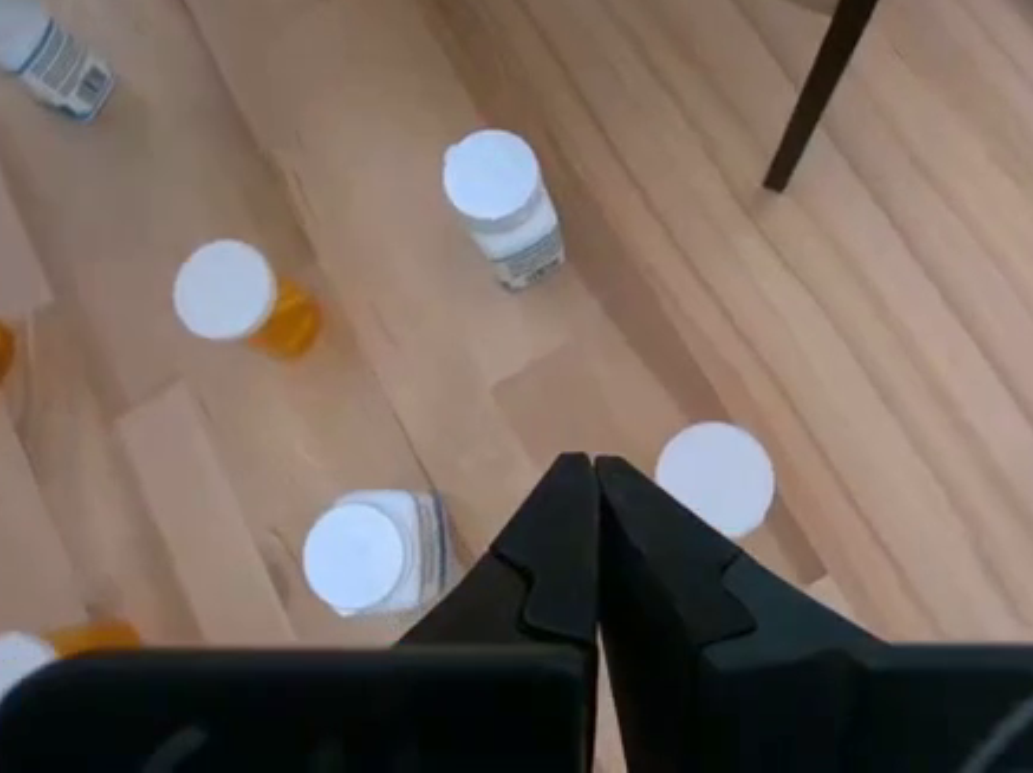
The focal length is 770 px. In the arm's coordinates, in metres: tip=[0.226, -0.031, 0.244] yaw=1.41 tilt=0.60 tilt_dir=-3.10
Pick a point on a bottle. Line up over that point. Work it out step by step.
Bottle: at (492, 173)
Spot straight below the gripper: (625, 514)
Error right in the image: about -0.048 m
Error up in the image: about 0.132 m
Image right, in the arm's axes = (cos(yaw), sin(yaw)) = (cos(1.41), sin(1.41)) = (0.160, 0.987)
Image up, in the arm's axes = (-sin(yaw), cos(yaw)) = (-0.987, 0.160)
Move = error right * image right + error up * image up = -0.048 * (0.160, 0.987) + 0.132 * (-0.987, 0.160) = (-0.138, -0.026) m
New position = tip + move = (0.226, -0.031) + (-0.138, -0.026) = (0.088, -0.057) m
Distance to move = sqrt((-0.138)^2 + (-0.026)^2) = 0.140 m
Already lined up (within 0.02 m)? 0.140 >= 0.02, so no
